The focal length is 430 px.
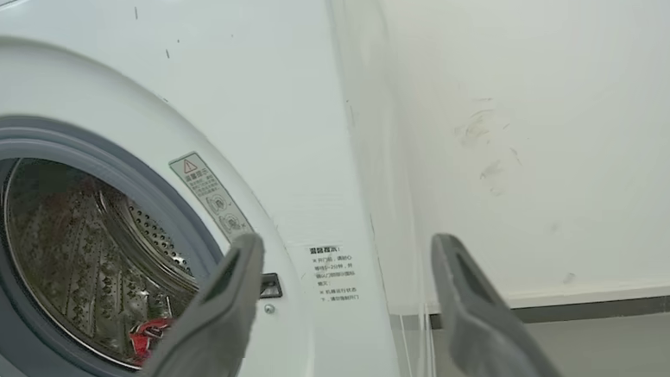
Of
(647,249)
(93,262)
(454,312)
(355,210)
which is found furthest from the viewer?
(647,249)

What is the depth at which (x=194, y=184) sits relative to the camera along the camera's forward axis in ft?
1.11

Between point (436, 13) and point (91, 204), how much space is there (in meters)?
0.73

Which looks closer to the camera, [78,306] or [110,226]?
[78,306]

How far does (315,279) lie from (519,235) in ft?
2.38

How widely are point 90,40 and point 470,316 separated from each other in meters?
0.32

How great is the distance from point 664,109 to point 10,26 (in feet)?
3.21

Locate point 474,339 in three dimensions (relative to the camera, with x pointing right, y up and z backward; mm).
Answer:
(28, -30, -82)

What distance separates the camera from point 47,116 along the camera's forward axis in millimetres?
345

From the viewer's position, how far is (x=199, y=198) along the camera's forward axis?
0.34 m

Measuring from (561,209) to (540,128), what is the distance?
17.9 cm

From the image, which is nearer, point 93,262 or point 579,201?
point 93,262

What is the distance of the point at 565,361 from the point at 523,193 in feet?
1.15

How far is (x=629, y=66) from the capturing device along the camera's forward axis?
786mm

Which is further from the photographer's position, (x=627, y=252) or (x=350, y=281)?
(x=627, y=252)

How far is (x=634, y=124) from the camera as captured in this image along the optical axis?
812mm

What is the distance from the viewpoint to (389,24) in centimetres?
84.5

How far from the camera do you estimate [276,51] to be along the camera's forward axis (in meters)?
0.28

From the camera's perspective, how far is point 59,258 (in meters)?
0.69

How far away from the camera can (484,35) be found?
0.82 m

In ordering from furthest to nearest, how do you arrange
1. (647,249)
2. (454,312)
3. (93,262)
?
(647,249) > (93,262) > (454,312)

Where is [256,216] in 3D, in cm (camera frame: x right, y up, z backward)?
(-6.1, -2.2, -33.7)

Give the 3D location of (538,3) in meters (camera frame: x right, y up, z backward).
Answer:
(0.367, 0.335, -0.787)
